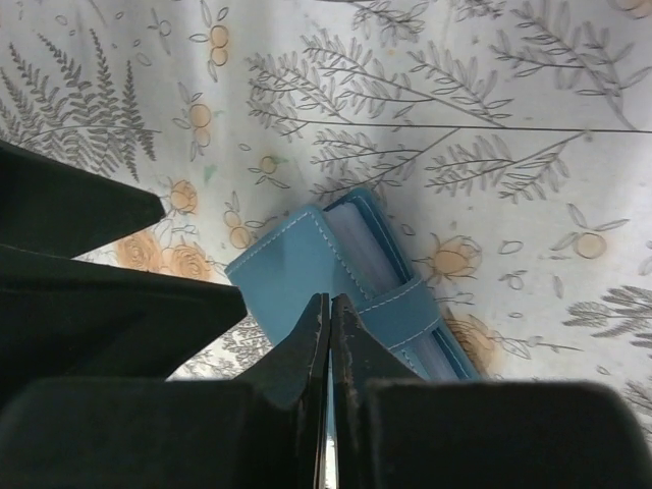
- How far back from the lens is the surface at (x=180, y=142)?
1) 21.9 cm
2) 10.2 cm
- 1
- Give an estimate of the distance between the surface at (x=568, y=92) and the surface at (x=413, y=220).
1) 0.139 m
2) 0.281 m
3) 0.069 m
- 3
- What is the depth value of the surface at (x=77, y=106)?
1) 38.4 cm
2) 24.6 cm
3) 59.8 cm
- 2
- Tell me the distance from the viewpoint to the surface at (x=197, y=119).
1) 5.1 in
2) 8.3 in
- 2
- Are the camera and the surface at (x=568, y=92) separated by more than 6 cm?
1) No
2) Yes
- 2
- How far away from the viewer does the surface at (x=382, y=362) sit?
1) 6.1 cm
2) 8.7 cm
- 2
